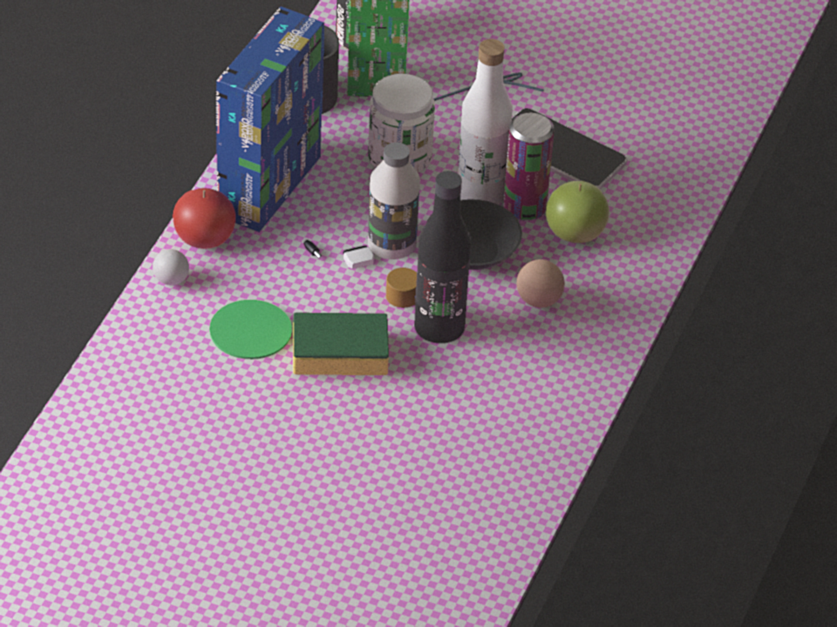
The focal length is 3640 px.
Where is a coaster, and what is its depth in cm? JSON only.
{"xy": [250, 329], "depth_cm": 424.3}
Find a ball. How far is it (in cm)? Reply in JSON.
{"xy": [540, 283], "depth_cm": 425.5}
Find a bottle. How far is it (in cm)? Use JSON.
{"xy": [393, 205], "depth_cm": 428.3}
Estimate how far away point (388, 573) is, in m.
3.984
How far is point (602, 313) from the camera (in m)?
4.293
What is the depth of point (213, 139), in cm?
571.1
